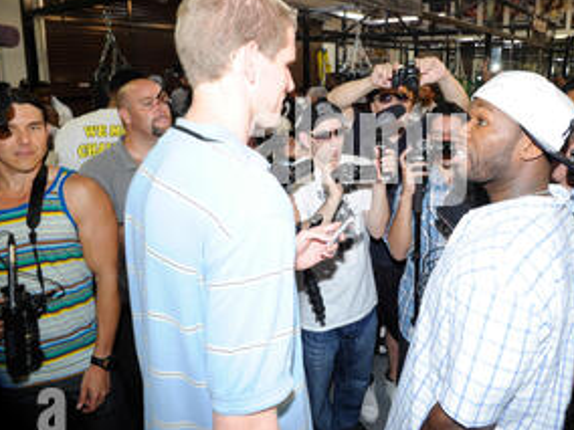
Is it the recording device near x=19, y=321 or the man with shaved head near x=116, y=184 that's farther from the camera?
man with shaved head
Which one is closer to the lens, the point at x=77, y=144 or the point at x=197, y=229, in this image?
point at x=197, y=229
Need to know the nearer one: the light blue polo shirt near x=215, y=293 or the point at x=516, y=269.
light blue polo shirt near x=215, y=293
